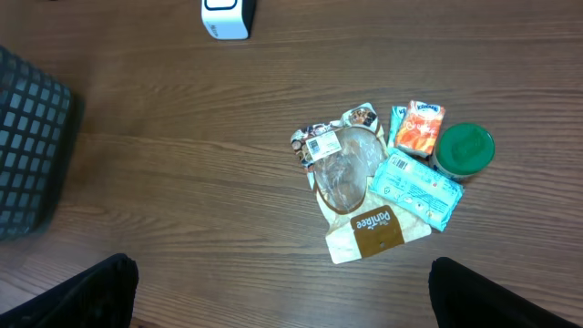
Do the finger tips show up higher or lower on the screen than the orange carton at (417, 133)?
lower
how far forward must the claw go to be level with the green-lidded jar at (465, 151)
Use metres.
0.280 m
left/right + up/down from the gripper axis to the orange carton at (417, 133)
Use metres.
right 0.186 m, down 0.069 m
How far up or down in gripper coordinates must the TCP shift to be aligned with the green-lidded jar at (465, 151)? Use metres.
down 0.073 m
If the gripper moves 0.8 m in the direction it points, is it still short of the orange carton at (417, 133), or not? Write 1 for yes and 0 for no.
0
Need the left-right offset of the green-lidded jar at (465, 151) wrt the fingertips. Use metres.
right 0.225 m
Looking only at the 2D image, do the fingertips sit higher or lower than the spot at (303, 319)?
higher
